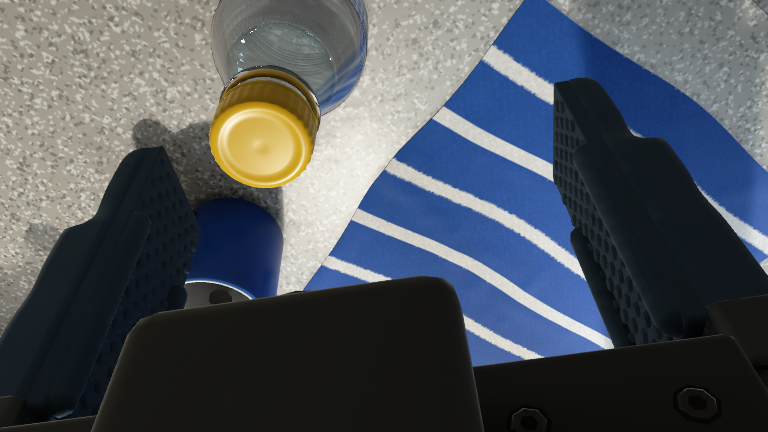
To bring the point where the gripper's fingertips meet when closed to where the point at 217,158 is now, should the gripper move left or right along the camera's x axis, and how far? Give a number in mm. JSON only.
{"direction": "left", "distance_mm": 45}

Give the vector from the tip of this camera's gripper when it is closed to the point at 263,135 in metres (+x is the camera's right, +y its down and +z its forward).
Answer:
(-0.030, -0.010, 0.024)

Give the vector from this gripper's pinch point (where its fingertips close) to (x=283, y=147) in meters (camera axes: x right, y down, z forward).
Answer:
(-0.025, -0.006, 0.026)

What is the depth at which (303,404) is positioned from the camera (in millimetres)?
47

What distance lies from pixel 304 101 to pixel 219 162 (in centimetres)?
3.2

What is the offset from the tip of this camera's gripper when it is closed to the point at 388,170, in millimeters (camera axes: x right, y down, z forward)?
(8, -18, 282)

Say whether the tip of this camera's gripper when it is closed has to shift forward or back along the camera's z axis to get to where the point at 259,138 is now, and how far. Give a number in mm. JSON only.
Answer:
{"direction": "forward", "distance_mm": 24}

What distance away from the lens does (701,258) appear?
9.4cm

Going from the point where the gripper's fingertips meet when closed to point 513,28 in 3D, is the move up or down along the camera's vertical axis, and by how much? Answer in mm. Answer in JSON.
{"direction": "up", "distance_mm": 103}

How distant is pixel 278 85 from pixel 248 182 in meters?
0.031

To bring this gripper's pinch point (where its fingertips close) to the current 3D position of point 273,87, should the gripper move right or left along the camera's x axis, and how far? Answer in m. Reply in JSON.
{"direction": "left", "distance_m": 0.028}

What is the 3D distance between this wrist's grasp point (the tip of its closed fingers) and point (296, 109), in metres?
0.035

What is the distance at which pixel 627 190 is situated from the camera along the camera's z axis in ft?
0.362

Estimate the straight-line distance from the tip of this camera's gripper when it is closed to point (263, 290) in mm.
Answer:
257

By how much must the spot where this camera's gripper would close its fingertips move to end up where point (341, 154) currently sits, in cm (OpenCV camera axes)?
(-2.5, -2.9, 27.8)

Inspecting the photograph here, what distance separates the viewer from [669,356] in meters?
0.071

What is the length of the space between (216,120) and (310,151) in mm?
28

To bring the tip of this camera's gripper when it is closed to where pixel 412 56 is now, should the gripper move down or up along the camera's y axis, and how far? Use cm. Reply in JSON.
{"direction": "up", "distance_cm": 8.8}

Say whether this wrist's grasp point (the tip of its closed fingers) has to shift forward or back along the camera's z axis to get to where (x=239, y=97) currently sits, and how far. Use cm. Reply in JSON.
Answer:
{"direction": "forward", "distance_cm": 2.0}

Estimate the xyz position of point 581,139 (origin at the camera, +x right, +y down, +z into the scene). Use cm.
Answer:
(4.1, -1.6, 12.8)
